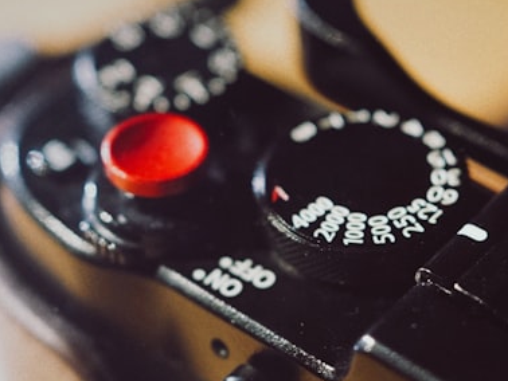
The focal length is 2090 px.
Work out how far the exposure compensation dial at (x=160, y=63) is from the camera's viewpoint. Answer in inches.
7.6 in

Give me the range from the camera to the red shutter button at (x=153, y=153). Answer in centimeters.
18.3 cm

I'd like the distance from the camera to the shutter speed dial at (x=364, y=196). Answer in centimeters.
17.8 cm

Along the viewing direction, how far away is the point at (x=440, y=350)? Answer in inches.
6.5 in

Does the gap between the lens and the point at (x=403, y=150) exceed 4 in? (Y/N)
Y

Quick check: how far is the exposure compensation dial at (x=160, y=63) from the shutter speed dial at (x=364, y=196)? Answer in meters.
0.028 m

